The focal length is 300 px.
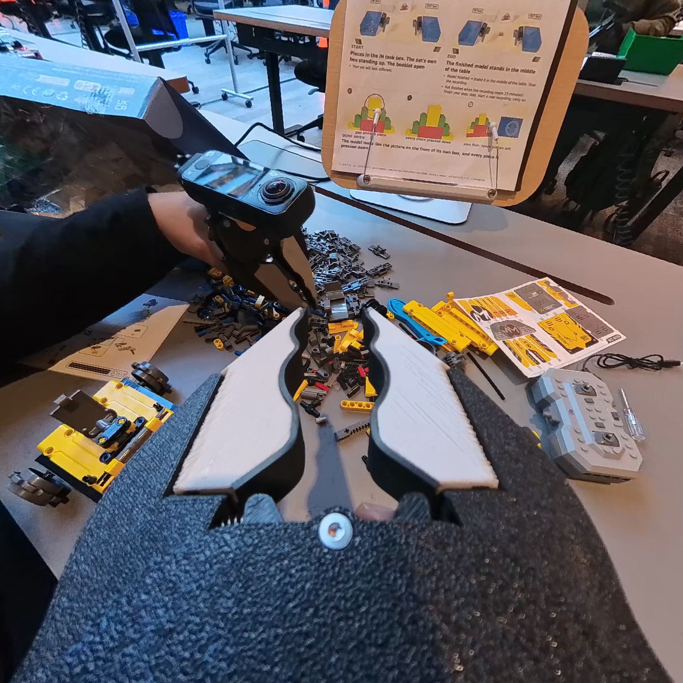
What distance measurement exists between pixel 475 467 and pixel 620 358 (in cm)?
41.1

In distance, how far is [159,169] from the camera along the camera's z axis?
44.1 cm

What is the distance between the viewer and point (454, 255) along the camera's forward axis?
1.559ft

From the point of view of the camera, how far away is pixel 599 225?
1.843m

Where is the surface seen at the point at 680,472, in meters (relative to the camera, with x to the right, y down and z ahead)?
(0.320, 0.124, 0.282)

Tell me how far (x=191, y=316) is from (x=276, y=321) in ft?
0.357

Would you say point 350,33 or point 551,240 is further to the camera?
point 551,240

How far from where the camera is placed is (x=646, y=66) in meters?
1.246

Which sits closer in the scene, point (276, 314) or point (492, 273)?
point (276, 314)

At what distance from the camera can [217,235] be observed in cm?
26.0

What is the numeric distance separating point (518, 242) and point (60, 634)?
2.016 ft

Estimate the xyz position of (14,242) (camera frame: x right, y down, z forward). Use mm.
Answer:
(-309, -94, 276)

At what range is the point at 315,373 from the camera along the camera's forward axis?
324 mm

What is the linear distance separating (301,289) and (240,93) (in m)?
4.040

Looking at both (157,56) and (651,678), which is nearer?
(651,678)

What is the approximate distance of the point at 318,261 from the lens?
1.420 feet

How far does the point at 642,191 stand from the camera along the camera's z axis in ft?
5.389
